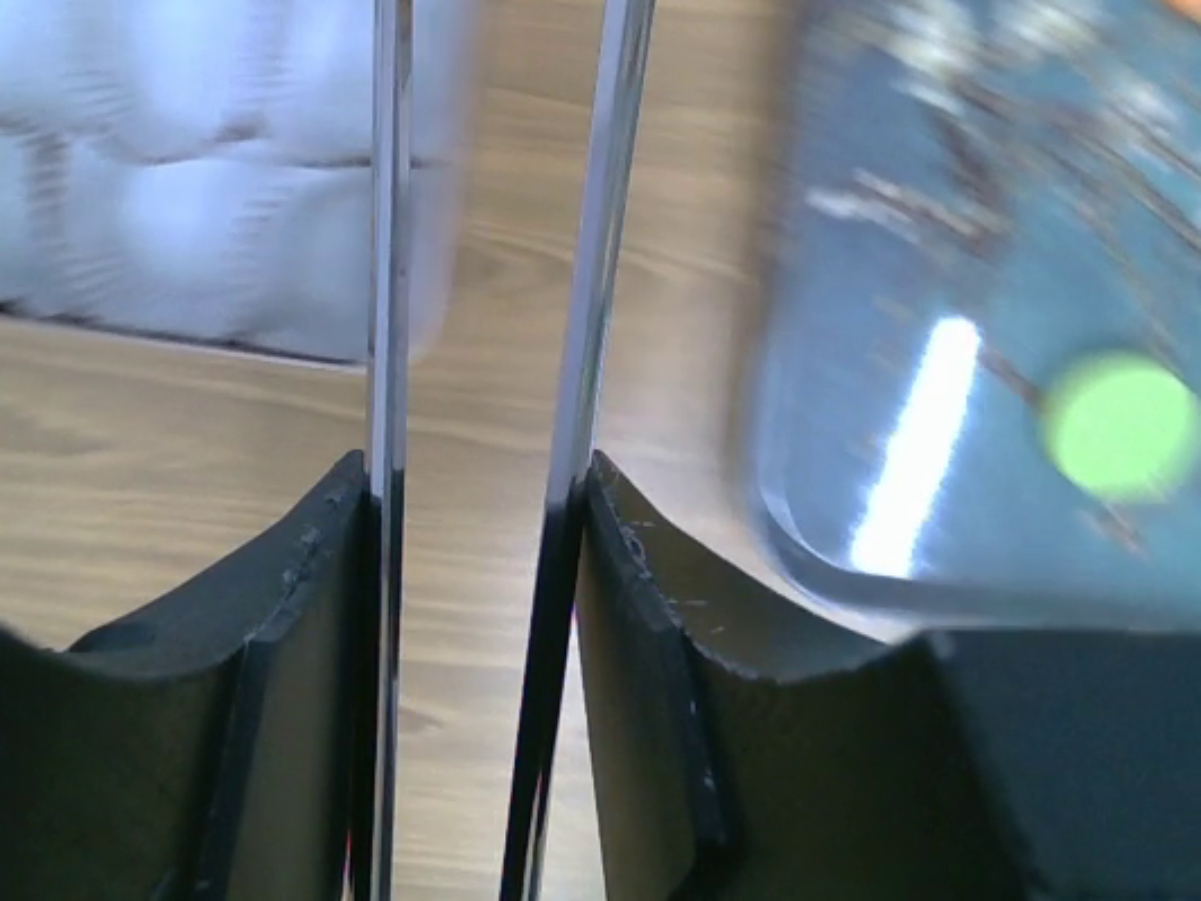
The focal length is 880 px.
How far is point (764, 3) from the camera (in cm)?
28.2
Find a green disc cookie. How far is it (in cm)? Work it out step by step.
Location: (1118, 421)
Endpoints: (1120, 353), (1120, 502)
Size in the image = 502 - 353 = 149 px
True size ≈ 4.8 cm
Distance = focal length * true size / size in the image = 880 * 4.8 / 149 = 28.3 cm
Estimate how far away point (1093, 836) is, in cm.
2.9
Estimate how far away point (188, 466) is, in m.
0.32
